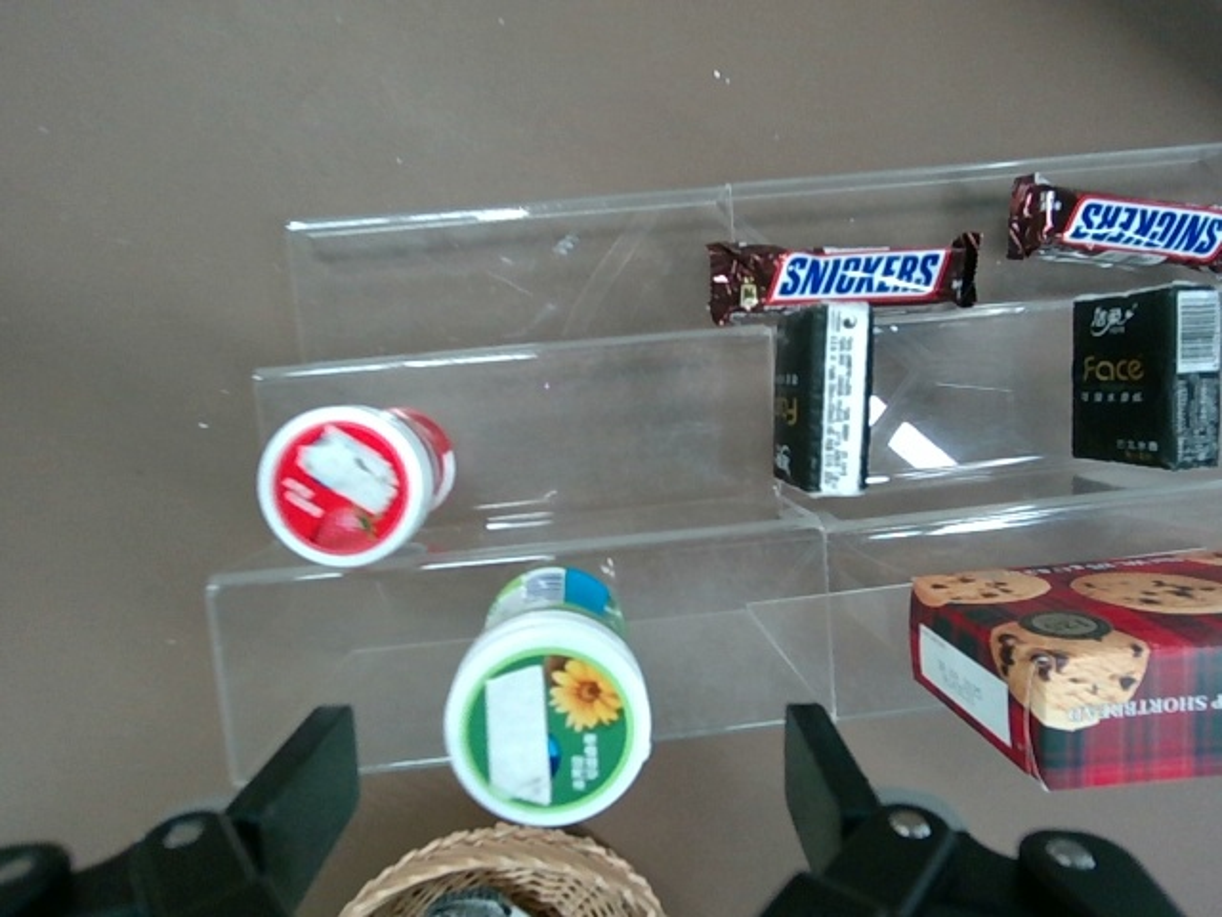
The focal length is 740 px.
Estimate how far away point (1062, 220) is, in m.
0.386
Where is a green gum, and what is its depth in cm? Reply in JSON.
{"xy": [547, 711], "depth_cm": 19.2}
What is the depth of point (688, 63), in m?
0.410
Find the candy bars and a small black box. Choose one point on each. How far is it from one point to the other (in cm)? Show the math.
Candy bars: pixel (841, 277), depth ≈ 37.6 cm
Small black box: pixel (1148, 377), depth ≈ 29.7 cm
Gap across the image ≈ 11.8 cm
Depth gap = 37.6 - 29.7 = 7.9 cm
Total distance = sqrt(gap across the image^2 + depth gap^2) = sqrt(11.8^2 + 7.9^2) = 14.2 cm
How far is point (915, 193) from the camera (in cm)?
42.2
